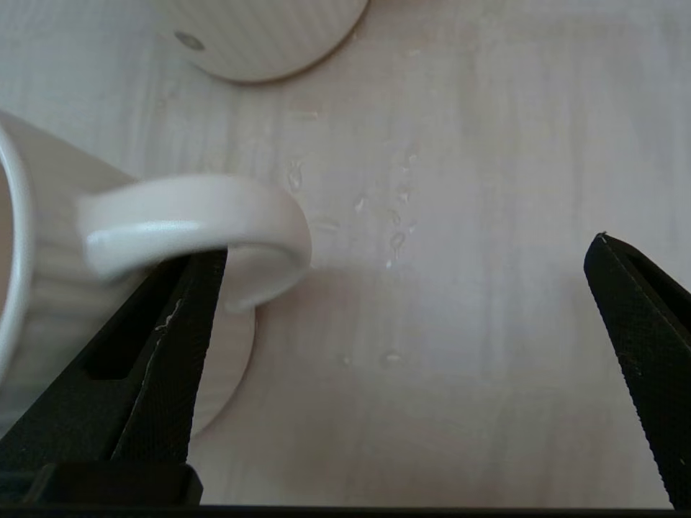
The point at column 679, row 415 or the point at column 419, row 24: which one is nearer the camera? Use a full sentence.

From the camera's viewpoint, the closer of the point at column 679, row 415 and the point at column 419, row 24 is the point at column 679, row 415.

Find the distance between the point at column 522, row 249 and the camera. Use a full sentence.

The camera is separated from the point at column 522, row 249 by 149 millimetres.

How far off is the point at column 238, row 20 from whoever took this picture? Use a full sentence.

In camera coordinates, the point at column 238, row 20 has a depth of 152 millimetres.

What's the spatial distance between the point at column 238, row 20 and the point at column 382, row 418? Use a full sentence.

In the real scene, the point at column 238, row 20 and the point at column 382, row 418 are separated by 138 millimetres, point to point.

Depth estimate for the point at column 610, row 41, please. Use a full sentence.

Seen from the camera, the point at column 610, row 41 lies at a depth of 154 millimetres.

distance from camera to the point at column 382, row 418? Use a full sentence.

From the viewpoint of this photo, the point at column 382, row 418 is 151 millimetres away.

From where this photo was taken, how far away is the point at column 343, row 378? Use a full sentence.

The distance from the camera to the point at column 343, row 378 is 157 millimetres.

